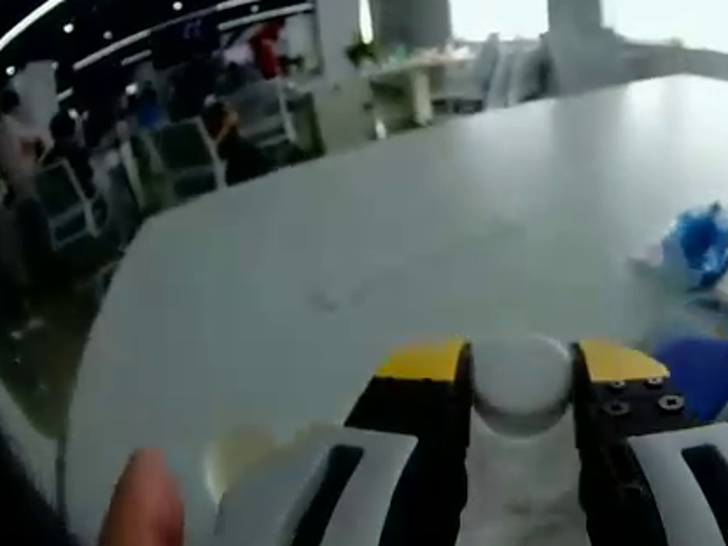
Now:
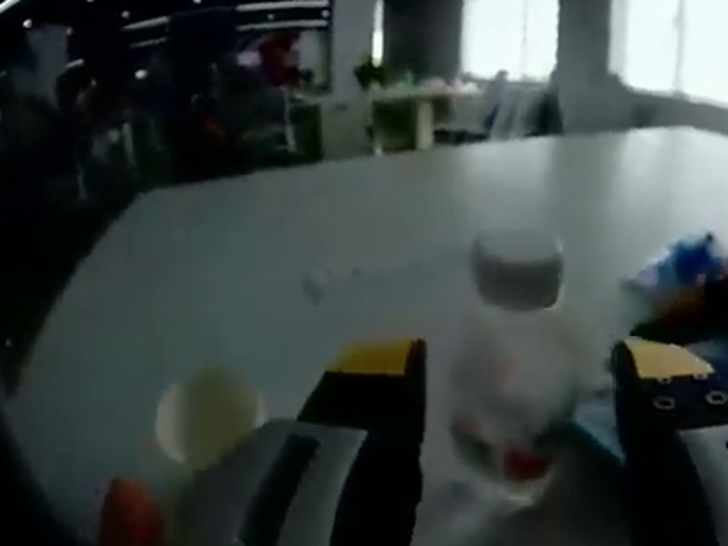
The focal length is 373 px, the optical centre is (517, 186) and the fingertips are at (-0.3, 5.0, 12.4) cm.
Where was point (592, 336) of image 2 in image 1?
[604, 323]
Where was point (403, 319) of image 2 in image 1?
[424, 319]
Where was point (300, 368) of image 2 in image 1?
[329, 385]
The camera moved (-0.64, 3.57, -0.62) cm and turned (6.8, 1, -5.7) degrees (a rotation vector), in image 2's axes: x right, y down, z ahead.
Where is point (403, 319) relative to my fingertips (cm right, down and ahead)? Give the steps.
Same point in image 1: (424, 319)
Lens distortion: small
Corrected for the turn = (424, 319) rotated by (-6.8, -1, 5.7) degrees = (396, 361)
Parallax in y = 361 − 319 = 42 px
Pixels from centre = 361 − 186 = 175 px
Depth = (focal length × move down − pixels from centre × move ahead) ÷ parallax = (373 × 3.57 − 175 × (-0.62)) ÷ 42 = (1331.61 − (-108.5)) ÷ 42 = 1440.11 ÷ 42 = 34.3 cm
Right of the camera ≈ -11.4 cm
Down from the camera ≈ 13.3 cm
Offset = (right, down, depth) − fingertips = (-11.4, 13.3, 34.3) − (-0.3, 5.0, 12.4) = (-11.1, 8.3, 21.9) cm
Between the fingers? no
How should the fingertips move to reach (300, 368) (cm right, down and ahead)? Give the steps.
Same point in image 1: (329, 385)
Lens distortion: noticeable, but triangulation still works here
Corrected for the turn = (329, 385) rotated by (-6.8, -1, 5.7) degrees = (284, 426)
Parallax in y = 426 − 368 = 58 px
Pixels from centre = 426 − 186 = 240 px
Depth = (focal length × move down − pixels from centre × move ahead) ÷ parallax = (373 × 3.57 − 240 × (-0.62)) ÷ 58 = (1331.61 − (-148.8)) ÷ 58 = 1480.41 ÷ 58 = 25.5 cm
Right of the camera ≈ -18.9 cm
Down from the camera ≈ 15.9 cm
Offset = (right, down, depth) − fingertips = (-18.9, 15.9, 25.5) − (-0.3, 5.0, 12.4) = (-18.6, 10.9, 13.1) cm
Between the fingers? no
